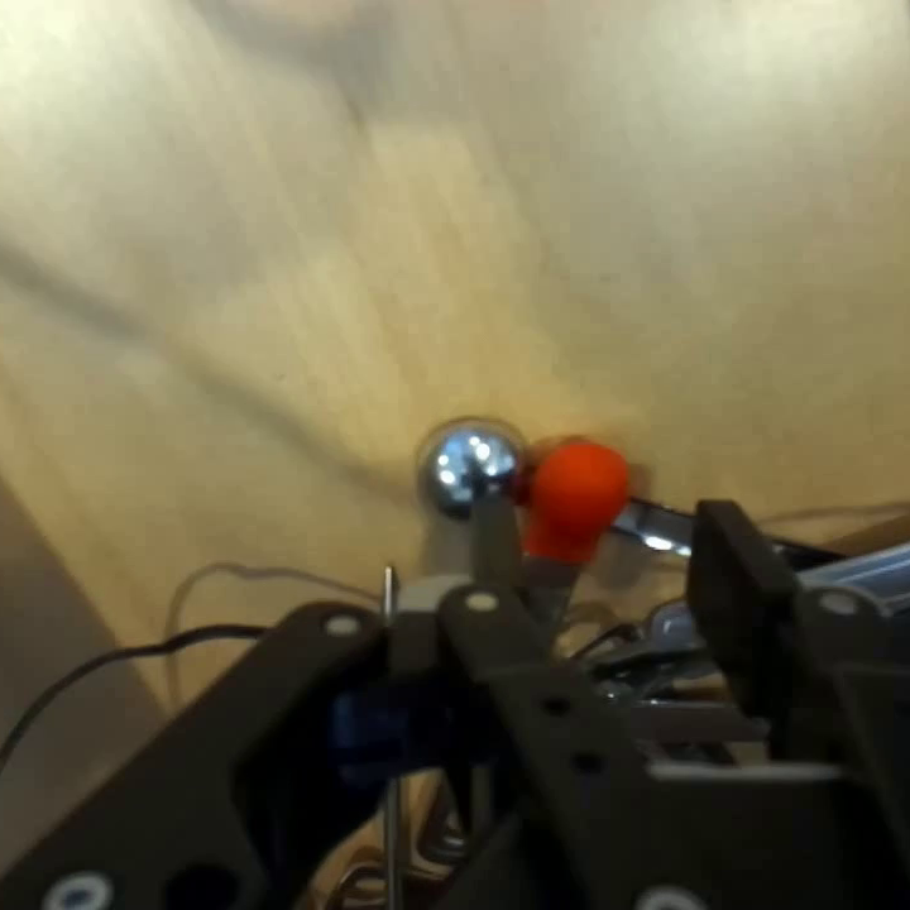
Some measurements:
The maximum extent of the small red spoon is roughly one inch.
